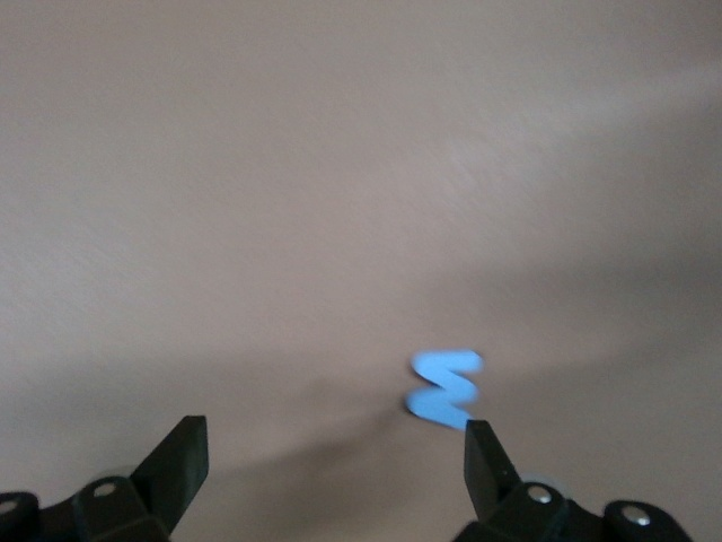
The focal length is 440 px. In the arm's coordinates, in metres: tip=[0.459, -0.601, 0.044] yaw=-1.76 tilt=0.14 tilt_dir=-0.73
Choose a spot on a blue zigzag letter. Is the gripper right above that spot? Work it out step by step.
Blue zigzag letter: pixel (432, 403)
Spot straight below the gripper: (336, 405)
Offset right in the image ~ 0.046 m
Offset up in the image ~ 0.001 m
Image right, in the arm's axes = (cos(yaw), sin(yaw)) = (cos(-1.76), sin(-1.76)) = (-0.188, -0.982)
Image up, in the arm's axes = (-sin(yaw), cos(yaw)) = (0.982, -0.188)
Move = offset right * image right + offset up * image up = 0.046 * (-0.188, -0.982) + 0.001 * (0.982, -0.188) = (-0.008, -0.045) m
Target = tip + move = (0.459, -0.601) + (-0.008, -0.045) = (0.451, -0.646) m
Distance to move = sqrt((-0.008)**2 + (-0.045)**2) = 0.046 m
Lined up (within 0.02 m)? 0.046 >= 0.02, so no
